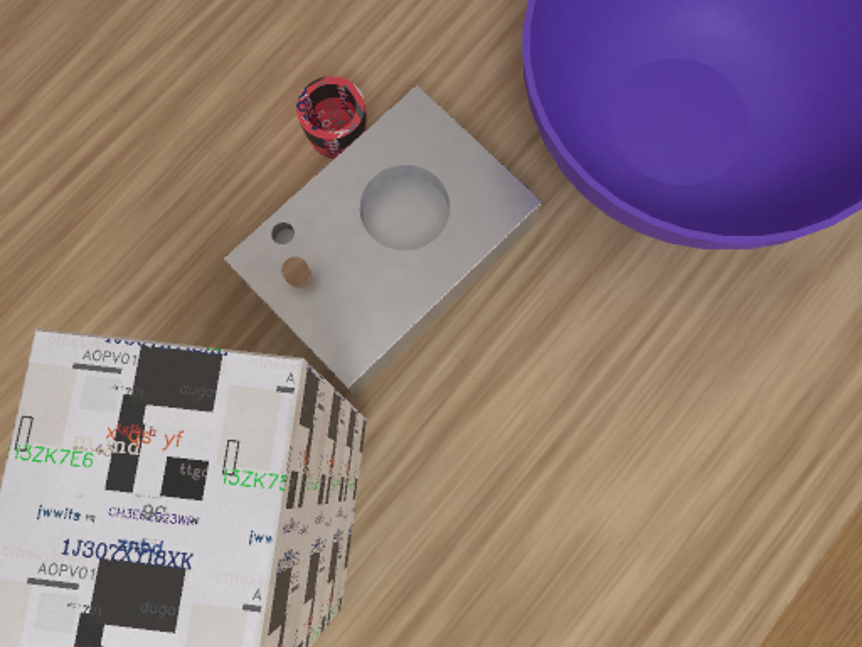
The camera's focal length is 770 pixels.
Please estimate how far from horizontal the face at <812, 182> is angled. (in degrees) 52
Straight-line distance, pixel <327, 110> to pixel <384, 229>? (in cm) 7.5
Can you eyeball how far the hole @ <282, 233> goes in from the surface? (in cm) 0.9
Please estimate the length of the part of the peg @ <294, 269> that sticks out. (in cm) 1.0
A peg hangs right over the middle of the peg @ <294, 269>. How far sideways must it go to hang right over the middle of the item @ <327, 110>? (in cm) 8.4
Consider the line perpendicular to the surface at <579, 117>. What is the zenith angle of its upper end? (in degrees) 38
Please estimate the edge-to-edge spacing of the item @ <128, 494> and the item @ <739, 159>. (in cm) 12.8
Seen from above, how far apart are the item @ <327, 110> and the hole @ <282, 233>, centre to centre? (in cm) 6.7
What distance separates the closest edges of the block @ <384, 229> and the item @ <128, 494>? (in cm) 1.0
